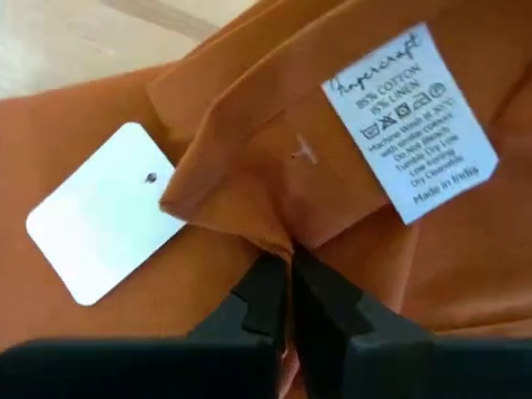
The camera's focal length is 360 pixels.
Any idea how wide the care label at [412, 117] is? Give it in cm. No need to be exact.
I'd put it at 3cm.

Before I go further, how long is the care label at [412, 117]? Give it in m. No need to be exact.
It's about 0.04m long.

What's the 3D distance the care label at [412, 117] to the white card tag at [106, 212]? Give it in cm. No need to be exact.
9cm or so.

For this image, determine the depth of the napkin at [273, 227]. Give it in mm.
Somewhere near 103mm.

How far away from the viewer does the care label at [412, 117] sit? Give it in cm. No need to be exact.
The care label at [412, 117] sits about 10cm away.

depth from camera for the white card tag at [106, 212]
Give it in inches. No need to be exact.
Maybe 5in.

